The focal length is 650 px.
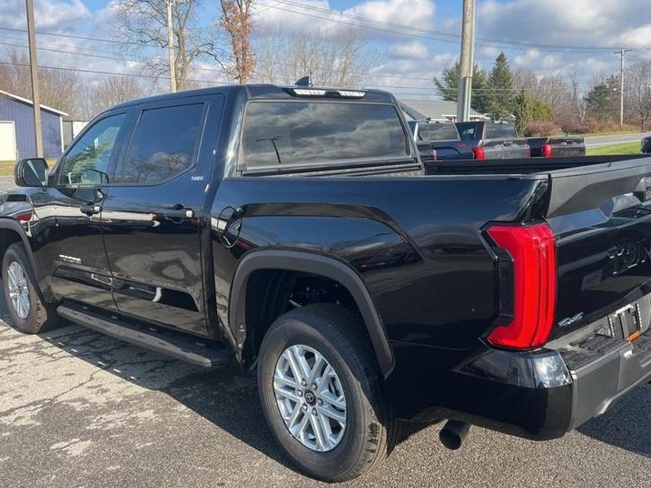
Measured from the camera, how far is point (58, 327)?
609 cm

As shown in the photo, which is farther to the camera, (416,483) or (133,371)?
(133,371)

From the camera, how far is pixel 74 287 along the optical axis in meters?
5.05

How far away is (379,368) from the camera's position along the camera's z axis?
2.93m

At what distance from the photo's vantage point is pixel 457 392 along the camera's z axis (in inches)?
103

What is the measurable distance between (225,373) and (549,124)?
65434 mm

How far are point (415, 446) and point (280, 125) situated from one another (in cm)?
204

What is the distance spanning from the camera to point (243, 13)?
1542 inches

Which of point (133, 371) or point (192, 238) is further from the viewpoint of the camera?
point (133, 371)

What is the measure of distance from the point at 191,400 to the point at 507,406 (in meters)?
2.45

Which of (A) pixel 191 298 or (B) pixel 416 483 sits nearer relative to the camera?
(B) pixel 416 483

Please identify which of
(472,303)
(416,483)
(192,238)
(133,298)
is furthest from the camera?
(133,298)

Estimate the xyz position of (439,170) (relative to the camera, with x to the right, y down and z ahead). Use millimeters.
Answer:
(904, -585, 5111)

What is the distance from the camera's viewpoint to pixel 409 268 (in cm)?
267

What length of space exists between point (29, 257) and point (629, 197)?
4657mm

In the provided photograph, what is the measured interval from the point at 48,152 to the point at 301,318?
50357 millimetres

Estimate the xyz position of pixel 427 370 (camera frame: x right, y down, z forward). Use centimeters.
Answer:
(42, 52, 270)

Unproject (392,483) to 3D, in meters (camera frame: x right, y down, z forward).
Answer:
(0.33, 1.16, 3.18)

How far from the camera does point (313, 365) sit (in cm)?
324

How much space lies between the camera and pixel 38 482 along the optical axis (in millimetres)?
3396

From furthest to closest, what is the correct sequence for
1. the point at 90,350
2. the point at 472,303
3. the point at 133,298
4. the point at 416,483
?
the point at 90,350
the point at 133,298
the point at 416,483
the point at 472,303

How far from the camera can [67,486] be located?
3341mm

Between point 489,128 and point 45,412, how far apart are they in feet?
48.2
